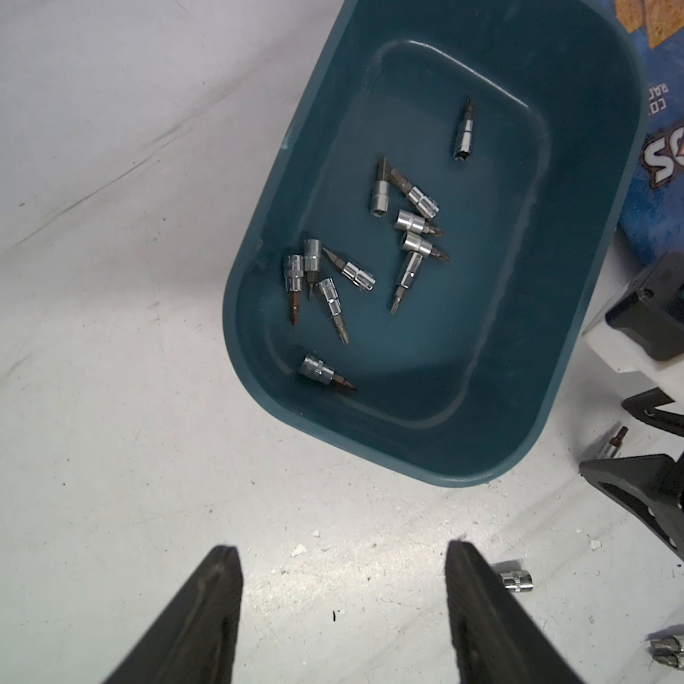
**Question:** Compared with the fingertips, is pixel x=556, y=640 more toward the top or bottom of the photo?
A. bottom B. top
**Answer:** A.

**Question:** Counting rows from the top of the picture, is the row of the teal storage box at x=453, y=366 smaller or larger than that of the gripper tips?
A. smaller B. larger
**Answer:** A.

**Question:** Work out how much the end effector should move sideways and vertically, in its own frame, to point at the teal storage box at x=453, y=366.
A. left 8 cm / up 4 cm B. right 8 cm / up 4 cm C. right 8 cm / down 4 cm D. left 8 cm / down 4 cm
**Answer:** C.

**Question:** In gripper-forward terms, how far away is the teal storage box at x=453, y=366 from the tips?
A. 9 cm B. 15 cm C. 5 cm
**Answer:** B.

